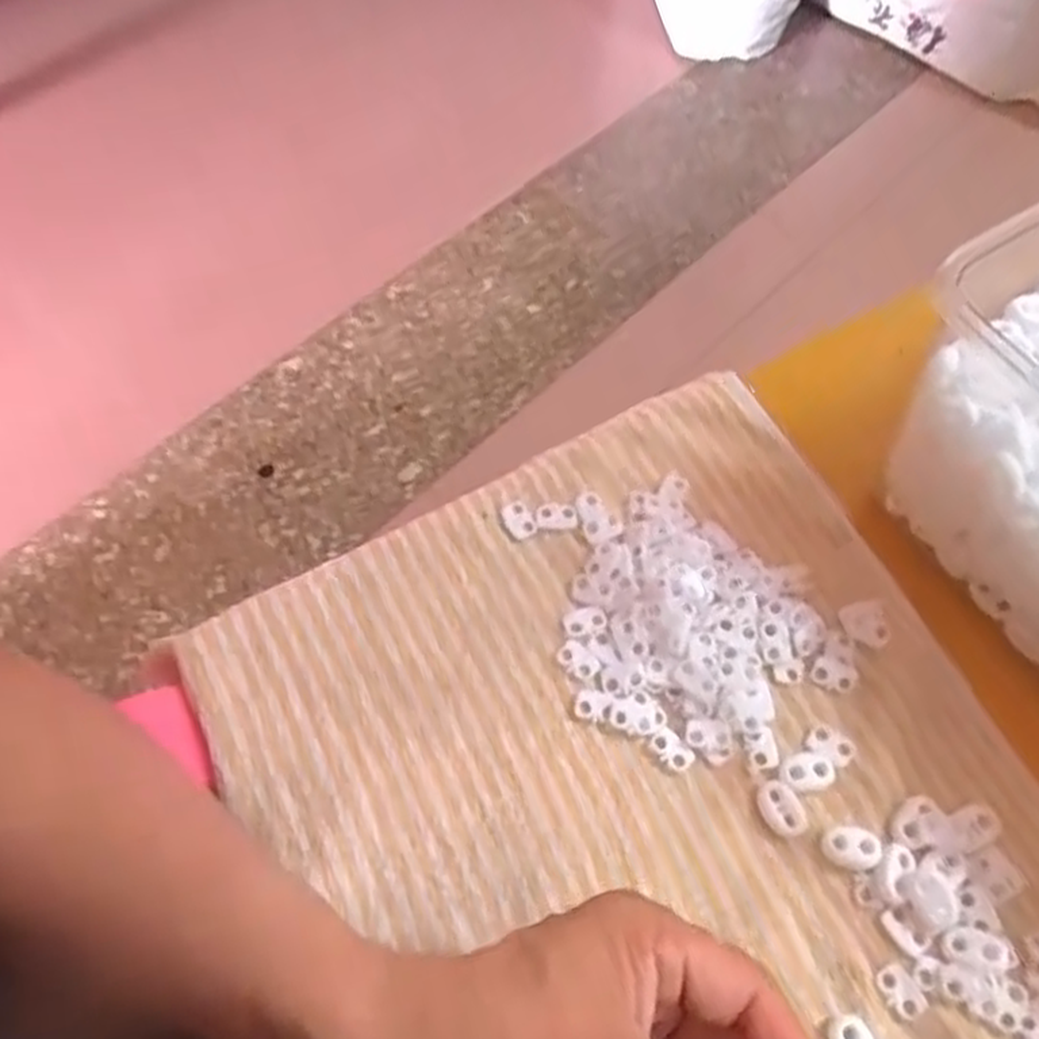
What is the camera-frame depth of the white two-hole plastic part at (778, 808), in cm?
36.2
